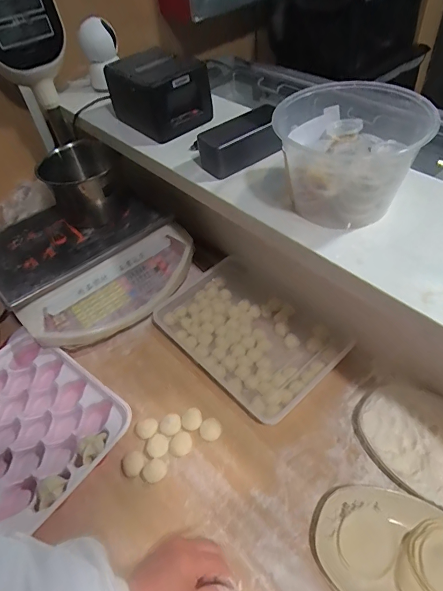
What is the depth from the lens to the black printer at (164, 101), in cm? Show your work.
Edge pixels: (109, 95), (211, 95)
Physical span across the line of sight: about 16.6 cm
Span in the image = 211 - 109 = 102 px
Focal length: about 390 px
Distance from the camera = focal length * physical span / span in the image = 390 * 16.6 / 102 = 63.5 cm
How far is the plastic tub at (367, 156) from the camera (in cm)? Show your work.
Edge pixels: (271, 123), (440, 123)
Physical span across the line of sight: about 20.2 cm
Span in the image = 440 - 271 = 169 px
Distance from the camera = focal length * physical span / span in the image = 390 * 20.2 / 169 = 46.6 cm
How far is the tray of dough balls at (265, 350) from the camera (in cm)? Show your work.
Edge pixels: (197, 282), (312, 389)
Physical span across the line of sight: about 26.7 cm
Span in the image = sqrt((312 - 197)^2 + (389 - 282)^2) = 157 px
Distance from the camera = focal length * physical span / span in the image = 390 * 26.7 / 157 = 66.3 cm
